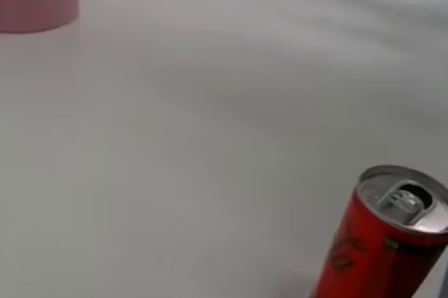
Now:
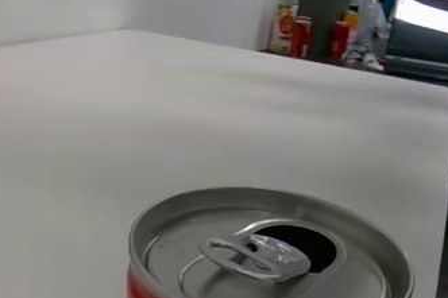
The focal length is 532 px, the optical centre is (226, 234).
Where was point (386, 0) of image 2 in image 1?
out of view
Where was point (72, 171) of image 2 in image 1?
[211, 91]
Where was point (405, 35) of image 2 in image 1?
out of view
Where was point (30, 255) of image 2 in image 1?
[206, 158]
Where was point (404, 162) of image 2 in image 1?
out of view
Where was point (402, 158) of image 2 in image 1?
out of view
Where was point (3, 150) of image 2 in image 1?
[156, 68]
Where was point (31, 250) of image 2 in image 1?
[205, 154]
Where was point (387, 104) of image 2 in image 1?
out of view
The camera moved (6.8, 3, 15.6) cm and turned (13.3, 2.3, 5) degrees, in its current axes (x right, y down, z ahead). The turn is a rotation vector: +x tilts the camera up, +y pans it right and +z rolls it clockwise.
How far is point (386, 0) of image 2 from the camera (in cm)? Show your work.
Same point in image 1: out of view, so can't triangulate
Depth ≈ 235.4 cm
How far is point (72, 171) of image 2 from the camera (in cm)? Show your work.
Same point in image 1: (211, 91)
Lens distortion: small
Corrected for the turn = (211, 91) rotated by (-13.3, -2.3, -5) degrees = (184, 220)
Disparity in x = 184 − 72 = 112 px
Pixels from centre = 184 − 226 = -42 px
Depth = (focal length × move right − pixels from centre × move ahead) ÷ disparity = (532 × 6.8 − (-42) × 15.6) ÷ 112 = (3617.6 − (-655.2)) ÷ 112 = 4272.8 ÷ 112 = 38.1 cm
